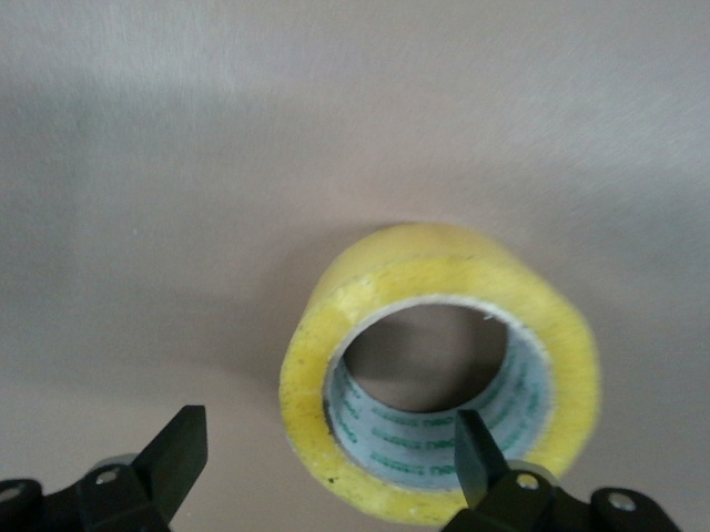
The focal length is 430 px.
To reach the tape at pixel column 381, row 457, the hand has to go right.
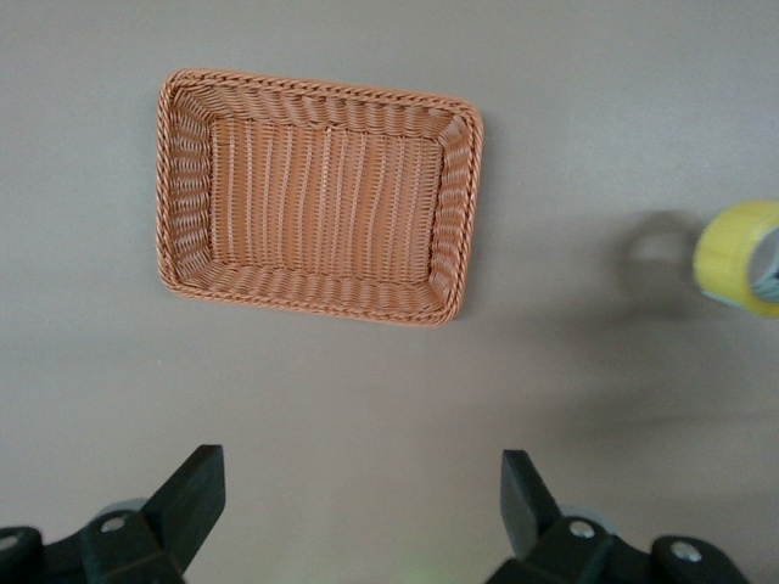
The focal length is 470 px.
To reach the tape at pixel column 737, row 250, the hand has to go right.
